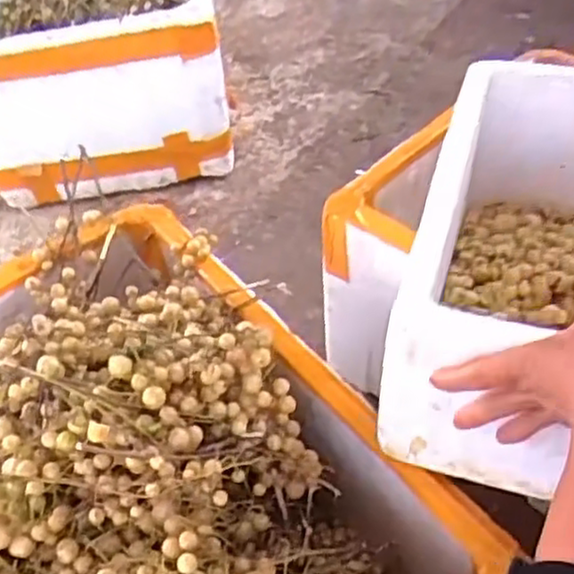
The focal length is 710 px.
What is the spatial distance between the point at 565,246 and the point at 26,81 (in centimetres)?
83.9

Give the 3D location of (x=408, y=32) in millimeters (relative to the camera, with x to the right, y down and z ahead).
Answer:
(256, -535, 1669)

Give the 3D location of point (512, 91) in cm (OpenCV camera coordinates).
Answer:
(19.2, -16.3, 66.2)

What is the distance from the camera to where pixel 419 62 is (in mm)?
1575

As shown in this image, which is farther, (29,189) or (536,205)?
(29,189)

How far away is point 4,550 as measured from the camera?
0.466 metres

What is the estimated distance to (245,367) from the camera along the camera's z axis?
1.834 ft

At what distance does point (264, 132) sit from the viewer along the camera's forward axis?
1444 millimetres

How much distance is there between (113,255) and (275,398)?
0.991 feet

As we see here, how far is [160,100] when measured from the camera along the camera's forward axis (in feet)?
3.908

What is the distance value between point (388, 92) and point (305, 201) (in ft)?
1.157

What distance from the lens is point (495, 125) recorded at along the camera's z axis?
2.226ft

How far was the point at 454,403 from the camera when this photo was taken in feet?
1.628

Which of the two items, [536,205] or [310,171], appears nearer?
[536,205]

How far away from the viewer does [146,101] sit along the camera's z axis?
46.64 inches

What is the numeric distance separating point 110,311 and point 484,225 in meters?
0.368

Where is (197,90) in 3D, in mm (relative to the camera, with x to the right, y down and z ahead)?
(-148, -305, 1198)

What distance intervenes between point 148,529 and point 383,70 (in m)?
1.238

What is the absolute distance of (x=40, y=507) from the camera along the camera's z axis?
1.610 feet

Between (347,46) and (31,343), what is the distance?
1191mm
